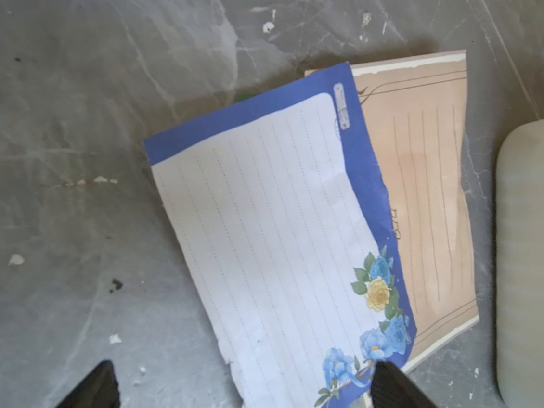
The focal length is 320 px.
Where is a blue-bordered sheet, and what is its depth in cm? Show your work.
Location: (268, 178)
Endpoints: (244, 101), (355, 399)
Apparent size = √((355 - 244)² + (399 - 101)²) = 318 px
Physical size ≈ 16.6 cm
Distance from the camera = focal length × physical size / apparent size = 320 × 16.6 / 318 = 16.7 cm
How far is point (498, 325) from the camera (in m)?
0.26
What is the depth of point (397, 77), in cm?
19.6
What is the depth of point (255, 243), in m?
0.16
